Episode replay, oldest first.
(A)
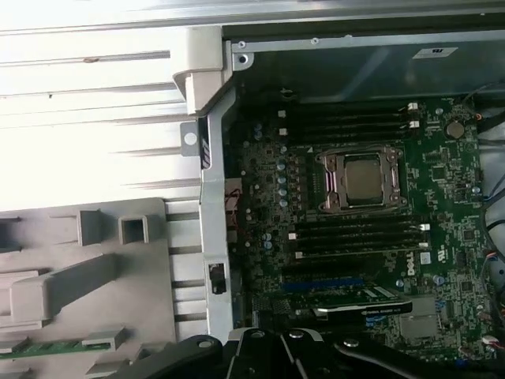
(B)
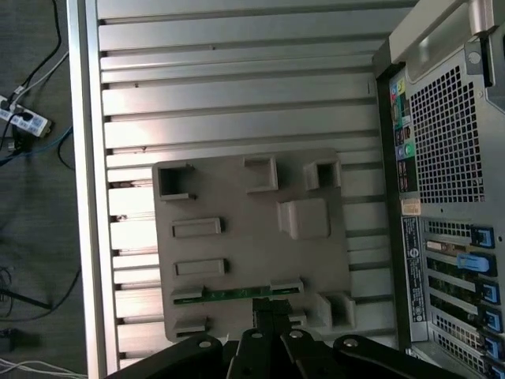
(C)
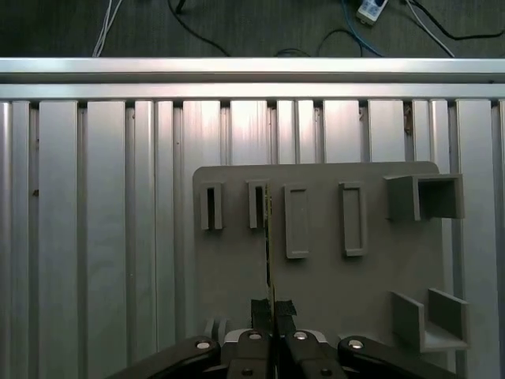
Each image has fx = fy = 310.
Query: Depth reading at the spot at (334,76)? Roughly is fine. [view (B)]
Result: 380 millimetres
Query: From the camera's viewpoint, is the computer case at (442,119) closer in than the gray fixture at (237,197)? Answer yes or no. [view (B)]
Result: yes
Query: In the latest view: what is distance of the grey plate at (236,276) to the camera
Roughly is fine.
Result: 254 millimetres
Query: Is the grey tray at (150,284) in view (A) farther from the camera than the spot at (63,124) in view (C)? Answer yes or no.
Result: yes
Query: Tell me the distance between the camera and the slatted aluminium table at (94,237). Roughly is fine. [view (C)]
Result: 257 millimetres
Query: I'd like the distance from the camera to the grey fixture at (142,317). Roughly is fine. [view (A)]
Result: 362 millimetres
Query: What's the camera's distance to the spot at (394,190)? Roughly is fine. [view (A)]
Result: 355 millimetres
